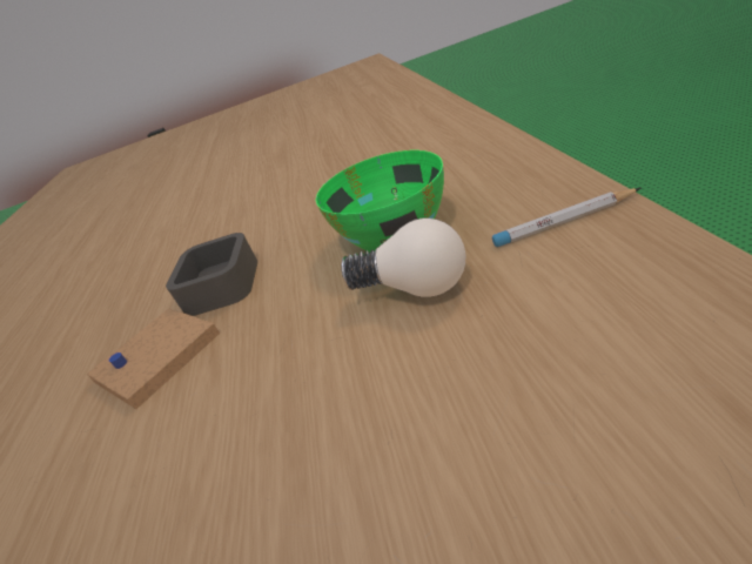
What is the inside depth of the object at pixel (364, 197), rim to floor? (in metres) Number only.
0.05
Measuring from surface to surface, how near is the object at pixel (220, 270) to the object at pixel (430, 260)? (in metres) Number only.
0.11
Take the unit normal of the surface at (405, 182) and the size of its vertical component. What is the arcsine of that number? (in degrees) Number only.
25
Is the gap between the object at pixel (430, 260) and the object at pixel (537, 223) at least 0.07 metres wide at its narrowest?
No.
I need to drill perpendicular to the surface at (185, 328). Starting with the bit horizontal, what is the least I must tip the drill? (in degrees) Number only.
90
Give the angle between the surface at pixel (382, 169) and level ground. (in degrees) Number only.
77
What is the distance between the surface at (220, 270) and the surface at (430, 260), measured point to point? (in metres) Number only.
0.23
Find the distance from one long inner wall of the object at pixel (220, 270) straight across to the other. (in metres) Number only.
0.05
